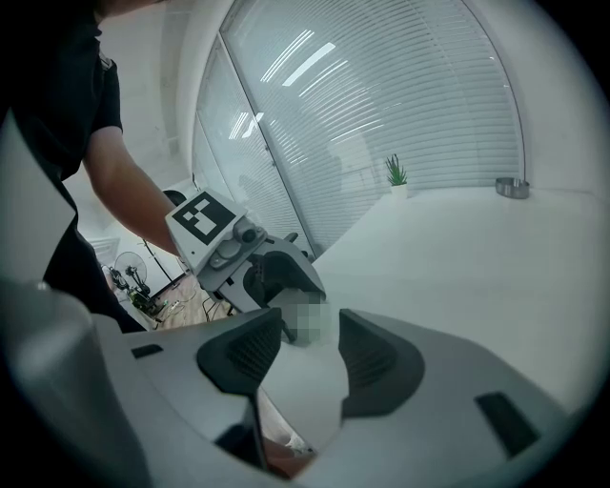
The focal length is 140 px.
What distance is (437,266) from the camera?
6.07 inches

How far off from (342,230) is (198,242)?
30.59 inches

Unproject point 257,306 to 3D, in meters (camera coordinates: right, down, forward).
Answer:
(-0.048, 0.064, 0.126)

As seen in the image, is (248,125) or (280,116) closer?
(280,116)

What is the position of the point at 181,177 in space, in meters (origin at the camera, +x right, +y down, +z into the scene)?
(-3.696, -1.806, 3.199)

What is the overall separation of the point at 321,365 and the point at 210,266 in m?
0.151

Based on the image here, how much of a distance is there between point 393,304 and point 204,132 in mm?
2413

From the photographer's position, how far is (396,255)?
0.688ft

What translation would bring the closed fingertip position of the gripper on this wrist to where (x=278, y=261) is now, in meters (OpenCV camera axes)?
(-0.029, -0.025, 0.069)

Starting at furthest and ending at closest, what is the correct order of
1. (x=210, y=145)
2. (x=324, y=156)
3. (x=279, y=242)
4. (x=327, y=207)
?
(x=210, y=145), (x=327, y=207), (x=324, y=156), (x=279, y=242)

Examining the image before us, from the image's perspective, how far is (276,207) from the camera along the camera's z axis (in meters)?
1.135

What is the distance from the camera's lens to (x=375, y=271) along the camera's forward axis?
0.202 meters

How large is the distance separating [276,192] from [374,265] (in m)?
0.958

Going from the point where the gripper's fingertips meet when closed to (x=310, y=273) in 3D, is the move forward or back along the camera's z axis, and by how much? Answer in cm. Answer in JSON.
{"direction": "forward", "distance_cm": 6.0}

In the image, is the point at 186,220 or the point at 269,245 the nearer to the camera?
the point at 186,220

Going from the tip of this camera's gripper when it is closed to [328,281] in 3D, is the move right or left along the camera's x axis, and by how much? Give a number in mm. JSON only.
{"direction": "right", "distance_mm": 40}

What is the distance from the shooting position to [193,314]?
1785mm

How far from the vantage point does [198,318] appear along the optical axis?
1641 mm

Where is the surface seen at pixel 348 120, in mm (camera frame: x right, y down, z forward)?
(164, -483, 473)

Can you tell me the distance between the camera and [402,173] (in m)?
0.388

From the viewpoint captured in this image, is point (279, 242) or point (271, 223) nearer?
point (279, 242)

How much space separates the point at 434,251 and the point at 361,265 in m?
0.119

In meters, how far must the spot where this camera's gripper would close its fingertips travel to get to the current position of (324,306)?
0.088

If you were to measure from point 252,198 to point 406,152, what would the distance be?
131.1 cm

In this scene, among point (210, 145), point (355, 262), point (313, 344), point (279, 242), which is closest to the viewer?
point (313, 344)

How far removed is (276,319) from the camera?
0.093 metres

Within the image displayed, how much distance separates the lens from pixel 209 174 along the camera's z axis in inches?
79.16
